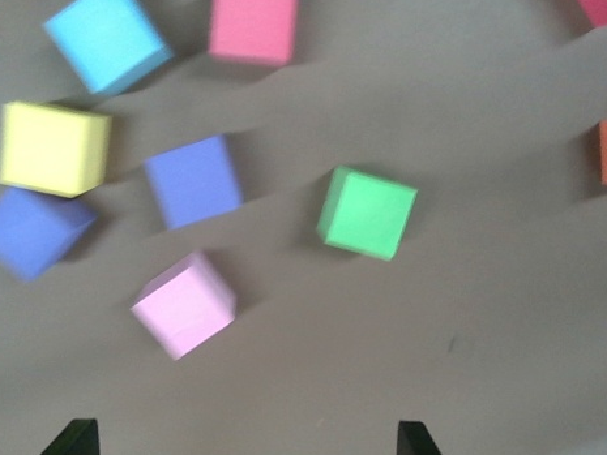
When a scanner sweeps this picture from top to bottom, does it reach the yellow block at x=54, y=151 later than the purple block at x=187, y=304? no
An arrow drawn on the photo from the green block at x=367, y=210 to the red-pink block at x=253, y=4 points which way horizontally, left or right? left
Which edge should a side-to-side scan start from, right or left, if the purple block at x=187, y=304 is meant to come after the yellow block at x=54, y=151? left
Pushing it away from the image centre, which direction does the light blue block at x=102, y=31 go: right or left? left
Facing the same way as the lens, would the light blue block at x=102, y=31 be off to your left or right? left
If something were placed exactly halfway between the purple block at x=187, y=304 and the yellow block at x=54, y=151, would it appear to the right of the purple block at x=187, y=304? no
